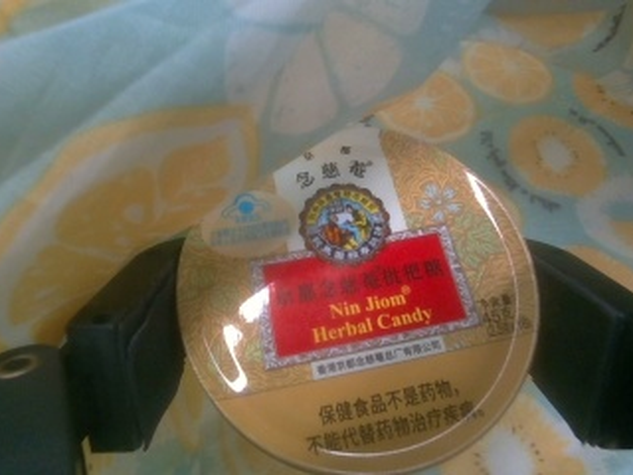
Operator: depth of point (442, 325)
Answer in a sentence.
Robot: Point (442, 325) sits about 7.1 cm away.
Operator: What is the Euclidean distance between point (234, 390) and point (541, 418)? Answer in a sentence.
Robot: The distance is about 12.0 cm.
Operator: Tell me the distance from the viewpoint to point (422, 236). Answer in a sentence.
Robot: That's 7.6 cm.
